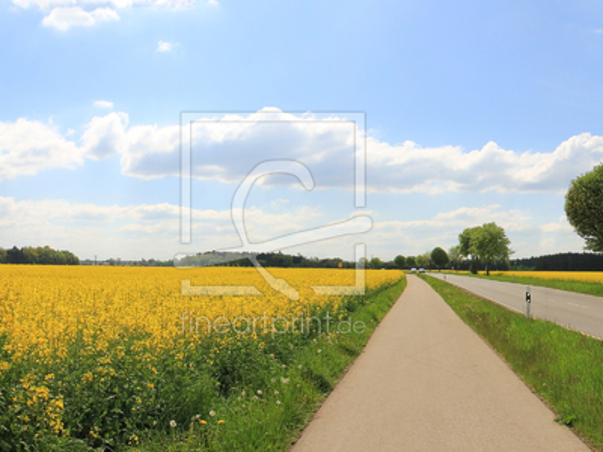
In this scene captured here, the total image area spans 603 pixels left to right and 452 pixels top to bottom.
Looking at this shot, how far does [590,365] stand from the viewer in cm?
952

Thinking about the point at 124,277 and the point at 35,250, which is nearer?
the point at 124,277

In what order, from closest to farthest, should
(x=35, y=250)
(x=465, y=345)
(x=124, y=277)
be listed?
(x=465, y=345), (x=124, y=277), (x=35, y=250)

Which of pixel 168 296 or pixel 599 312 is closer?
pixel 168 296

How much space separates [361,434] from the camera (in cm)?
669

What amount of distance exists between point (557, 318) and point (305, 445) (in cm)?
1704

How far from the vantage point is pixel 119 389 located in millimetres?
6389

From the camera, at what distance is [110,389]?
254 inches

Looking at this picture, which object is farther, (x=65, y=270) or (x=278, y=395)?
(x=65, y=270)

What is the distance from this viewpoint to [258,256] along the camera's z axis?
57.5 feet

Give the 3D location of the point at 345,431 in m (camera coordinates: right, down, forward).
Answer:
(0.43, 2.11, 6.81)

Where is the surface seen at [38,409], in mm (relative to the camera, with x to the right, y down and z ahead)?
(-2147, 1486, 5262)

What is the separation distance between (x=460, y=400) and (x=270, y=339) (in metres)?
3.99

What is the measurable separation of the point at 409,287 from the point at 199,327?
46.9 m

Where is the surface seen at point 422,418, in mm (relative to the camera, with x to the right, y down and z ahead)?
(1308, 2119, 7352)

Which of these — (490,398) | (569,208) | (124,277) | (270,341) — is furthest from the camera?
(569,208)

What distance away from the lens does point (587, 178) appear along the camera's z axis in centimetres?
4285

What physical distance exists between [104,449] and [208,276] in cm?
1247

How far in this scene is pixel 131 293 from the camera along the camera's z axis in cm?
1331

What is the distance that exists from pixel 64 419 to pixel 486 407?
482 cm

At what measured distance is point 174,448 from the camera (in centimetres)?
567

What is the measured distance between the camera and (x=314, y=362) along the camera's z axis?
10145mm

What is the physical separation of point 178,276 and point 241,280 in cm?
532
